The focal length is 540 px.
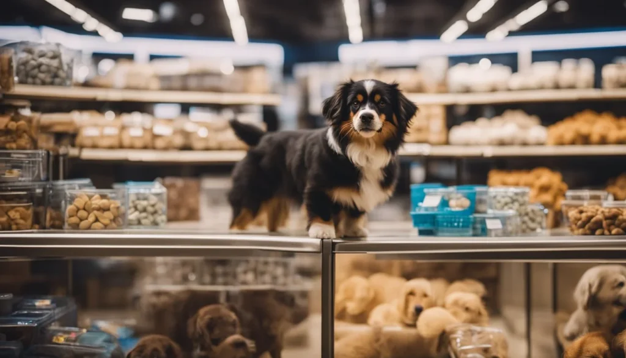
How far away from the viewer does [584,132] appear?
4.36m

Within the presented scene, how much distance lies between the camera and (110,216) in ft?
7.73

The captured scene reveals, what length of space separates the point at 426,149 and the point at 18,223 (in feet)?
10.9

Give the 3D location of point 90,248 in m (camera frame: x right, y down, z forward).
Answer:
(-0.84, 0.26, 2.03)

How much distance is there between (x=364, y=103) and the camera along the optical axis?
2.03 m

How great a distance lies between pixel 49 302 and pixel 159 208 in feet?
2.19

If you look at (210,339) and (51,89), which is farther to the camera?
(51,89)

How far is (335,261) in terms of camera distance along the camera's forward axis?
6.62 feet

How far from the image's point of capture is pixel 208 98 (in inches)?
187

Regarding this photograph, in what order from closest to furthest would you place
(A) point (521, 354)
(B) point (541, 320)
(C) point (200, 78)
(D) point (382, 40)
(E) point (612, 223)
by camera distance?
(E) point (612, 223) → (A) point (521, 354) → (B) point (541, 320) → (C) point (200, 78) → (D) point (382, 40)

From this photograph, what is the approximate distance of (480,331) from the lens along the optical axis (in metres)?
2.30

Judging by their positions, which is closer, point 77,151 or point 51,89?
point 51,89

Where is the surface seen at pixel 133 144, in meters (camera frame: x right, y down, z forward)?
(-1.50, -0.29, 4.50)

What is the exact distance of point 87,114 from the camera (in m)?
4.54

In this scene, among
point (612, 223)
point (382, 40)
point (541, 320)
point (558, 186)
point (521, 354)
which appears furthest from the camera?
point (382, 40)

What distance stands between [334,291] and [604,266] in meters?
1.28

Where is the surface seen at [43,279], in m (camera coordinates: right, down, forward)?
(-1.48, 0.55, 2.95)

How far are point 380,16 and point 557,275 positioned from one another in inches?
122

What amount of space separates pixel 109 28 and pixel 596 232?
15.8 ft

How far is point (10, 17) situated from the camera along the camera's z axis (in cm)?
425

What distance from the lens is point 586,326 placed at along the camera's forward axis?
2.40 metres

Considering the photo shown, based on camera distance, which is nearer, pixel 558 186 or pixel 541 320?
pixel 541 320

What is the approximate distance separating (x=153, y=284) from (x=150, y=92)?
2.13m
